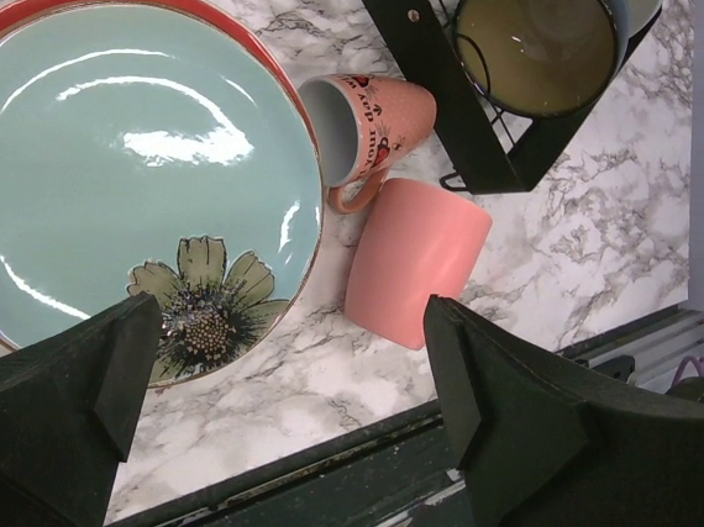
Suppose the wrist-camera picture is spun 180 degrees. Of the lettered salmon mug located at (x=371, y=120) or the flower located at (x=216, y=317), which ends up closer to the image's bottom?
The lettered salmon mug
To move the view from the flower located at (x=216, y=317) over to the pink mug located at (x=423, y=240), should the camera pan left or right?
Right
If the image is revealed gradually from the bottom up, which of the pink mug located at (x=423, y=240) or the lettered salmon mug located at (x=371, y=120) appears last?
The lettered salmon mug
If the flower located at (x=216, y=317) and the pink mug located at (x=423, y=240) are sorted by x with reverse=False, which ends up last, the flower located at (x=216, y=317) or the pink mug located at (x=423, y=240)?
The pink mug
